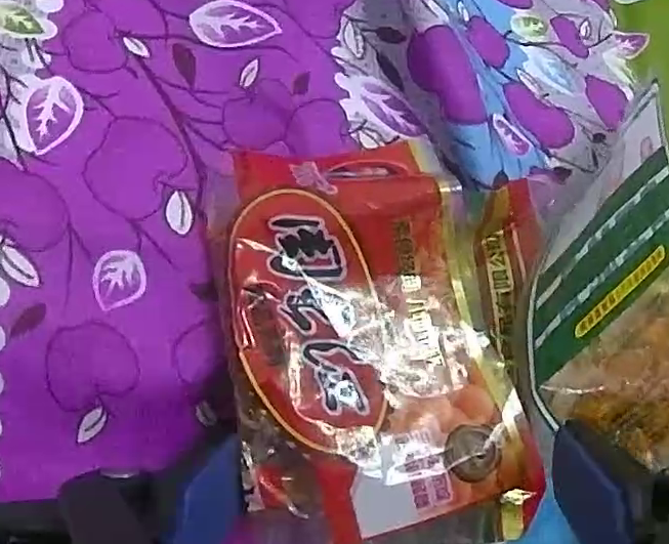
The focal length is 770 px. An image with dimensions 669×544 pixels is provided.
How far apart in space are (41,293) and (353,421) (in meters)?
0.07

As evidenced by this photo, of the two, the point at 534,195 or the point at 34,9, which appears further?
the point at 534,195

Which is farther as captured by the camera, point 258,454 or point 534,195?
point 534,195

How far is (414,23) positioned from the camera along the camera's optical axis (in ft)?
0.68

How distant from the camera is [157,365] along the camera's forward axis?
6.11 inches

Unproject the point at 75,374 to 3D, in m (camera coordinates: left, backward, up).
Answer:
(0.053, -0.149, -0.021)

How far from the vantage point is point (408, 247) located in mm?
170

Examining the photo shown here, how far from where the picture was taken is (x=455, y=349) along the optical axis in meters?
0.17

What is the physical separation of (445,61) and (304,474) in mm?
118

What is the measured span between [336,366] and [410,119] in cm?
7.8

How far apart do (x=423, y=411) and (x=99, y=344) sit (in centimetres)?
6.9

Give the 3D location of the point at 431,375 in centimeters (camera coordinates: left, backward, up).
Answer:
(-2.1, -16.3, -2.2)

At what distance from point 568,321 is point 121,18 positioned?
0.14 metres

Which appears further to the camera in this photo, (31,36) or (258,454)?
(31,36)

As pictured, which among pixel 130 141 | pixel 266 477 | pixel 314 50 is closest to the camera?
pixel 266 477

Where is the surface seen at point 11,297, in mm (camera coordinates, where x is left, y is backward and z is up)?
(66, -148, -5)

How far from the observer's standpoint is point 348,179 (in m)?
0.17

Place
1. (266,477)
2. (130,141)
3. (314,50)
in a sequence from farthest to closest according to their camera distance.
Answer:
(314,50)
(130,141)
(266,477)

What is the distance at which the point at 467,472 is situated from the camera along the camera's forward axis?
0.520 feet

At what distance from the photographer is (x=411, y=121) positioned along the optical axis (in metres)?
0.20

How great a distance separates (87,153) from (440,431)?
9.9cm

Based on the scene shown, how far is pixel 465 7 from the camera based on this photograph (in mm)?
232

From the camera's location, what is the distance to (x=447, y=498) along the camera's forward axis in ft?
0.51
